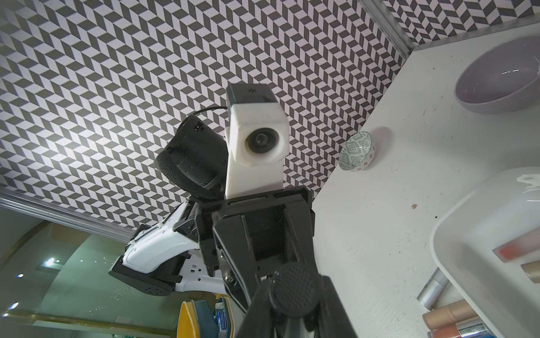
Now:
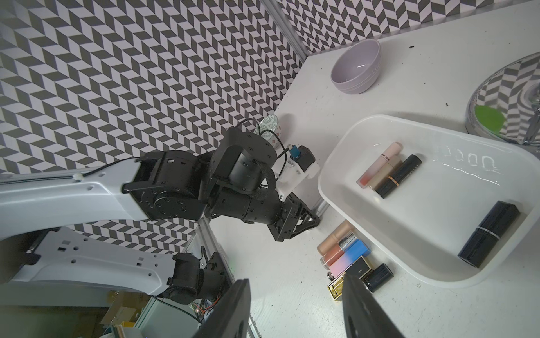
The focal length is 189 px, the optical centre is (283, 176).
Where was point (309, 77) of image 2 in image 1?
[414, 80]
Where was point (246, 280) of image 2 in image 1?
moved
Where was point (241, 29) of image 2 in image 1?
[332, 36]
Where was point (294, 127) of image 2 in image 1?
[392, 145]
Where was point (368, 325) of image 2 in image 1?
on the gripper
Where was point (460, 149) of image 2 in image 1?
out of view
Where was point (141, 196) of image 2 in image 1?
moved
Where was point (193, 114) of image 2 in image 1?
hidden
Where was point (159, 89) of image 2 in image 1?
hidden
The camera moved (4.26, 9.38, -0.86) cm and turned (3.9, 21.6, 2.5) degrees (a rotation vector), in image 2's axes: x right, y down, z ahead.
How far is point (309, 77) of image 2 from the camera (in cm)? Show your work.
Match in image 1: (414, 80)
Lens distortion: small, but non-square pixels can throw off triangulation
Estimated depth ≈ 63.2 cm
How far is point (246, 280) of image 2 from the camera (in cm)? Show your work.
Match in image 1: it moved, so can't triangulate
Estimated depth ≈ 9.1 cm
